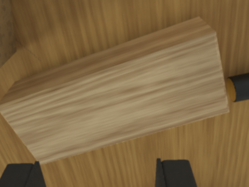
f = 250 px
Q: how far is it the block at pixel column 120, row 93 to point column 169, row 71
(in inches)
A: 0.9 in
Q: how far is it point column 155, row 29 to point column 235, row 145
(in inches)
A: 3.9 in
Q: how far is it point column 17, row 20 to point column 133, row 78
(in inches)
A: 2.6 in
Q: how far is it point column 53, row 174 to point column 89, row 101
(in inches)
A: 3.6 in
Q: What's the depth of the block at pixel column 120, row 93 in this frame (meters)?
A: 0.111 m
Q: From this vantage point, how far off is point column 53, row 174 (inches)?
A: 7.0 in
